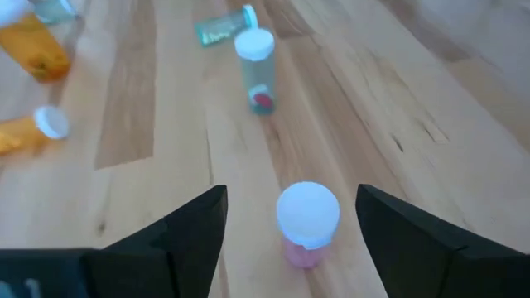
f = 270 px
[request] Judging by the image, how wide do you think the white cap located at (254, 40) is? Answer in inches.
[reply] I'd put it at 1.1 in.
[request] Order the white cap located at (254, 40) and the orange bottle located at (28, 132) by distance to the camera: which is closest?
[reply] The white cap is in front.
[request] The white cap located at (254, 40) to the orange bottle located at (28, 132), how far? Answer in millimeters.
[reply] approx 193 mm
